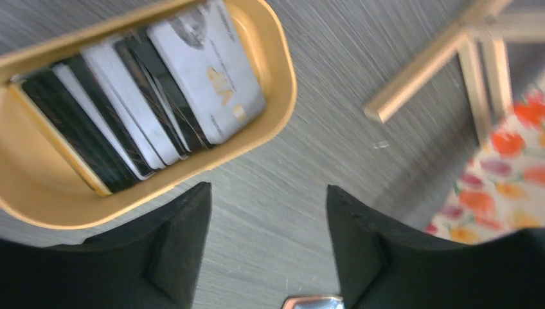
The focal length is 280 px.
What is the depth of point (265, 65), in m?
0.220
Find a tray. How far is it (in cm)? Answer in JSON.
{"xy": [48, 197], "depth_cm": 18.0}
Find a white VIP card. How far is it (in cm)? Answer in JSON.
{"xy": [195, 40], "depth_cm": 17.9}
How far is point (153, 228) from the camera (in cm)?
8.5
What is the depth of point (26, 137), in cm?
17.5
